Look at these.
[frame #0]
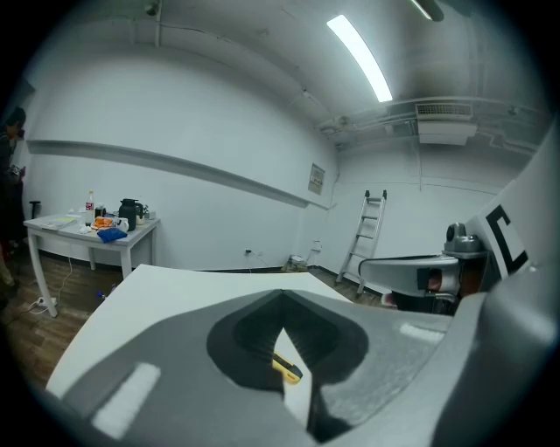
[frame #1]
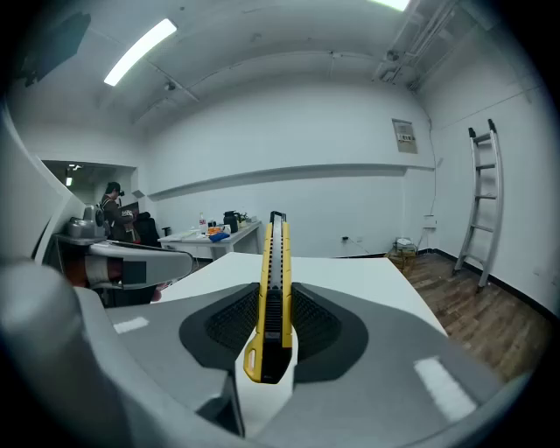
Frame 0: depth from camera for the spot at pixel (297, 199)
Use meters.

Roughly 2.40 metres.

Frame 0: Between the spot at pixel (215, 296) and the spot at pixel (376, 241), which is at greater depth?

The spot at pixel (376, 241), it's more distant.

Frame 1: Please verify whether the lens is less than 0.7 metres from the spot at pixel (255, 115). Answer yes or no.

no

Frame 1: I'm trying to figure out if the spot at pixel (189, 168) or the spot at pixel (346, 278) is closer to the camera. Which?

The spot at pixel (346, 278) is the nearer one.

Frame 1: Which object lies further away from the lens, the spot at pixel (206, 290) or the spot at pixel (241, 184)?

The spot at pixel (241, 184) is farther.

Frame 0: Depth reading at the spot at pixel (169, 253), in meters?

Looks like 1.39 metres.

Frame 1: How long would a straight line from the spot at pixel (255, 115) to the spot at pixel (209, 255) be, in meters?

2.51 metres or so.

